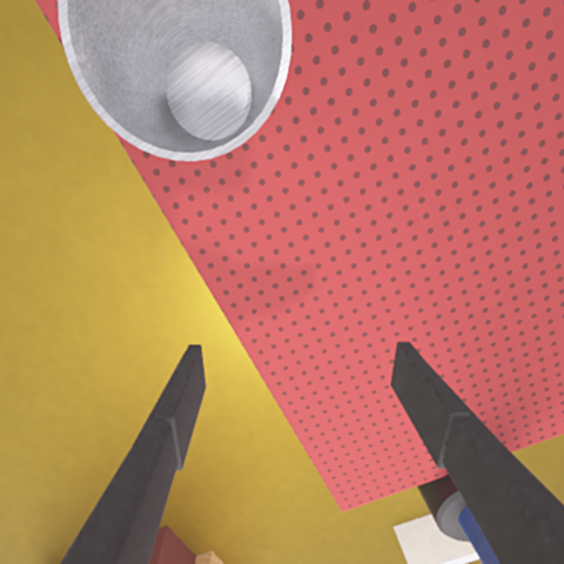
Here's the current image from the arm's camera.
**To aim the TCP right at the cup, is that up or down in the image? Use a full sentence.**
Judging by the wrist camera, the tool tip reaches alignment with the cup by moving up.

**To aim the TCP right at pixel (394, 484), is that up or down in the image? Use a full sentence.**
Judging by the wrist camera, the tool tip reaches alignment with pixel (394, 484) by moving down.

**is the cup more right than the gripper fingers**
Nope.

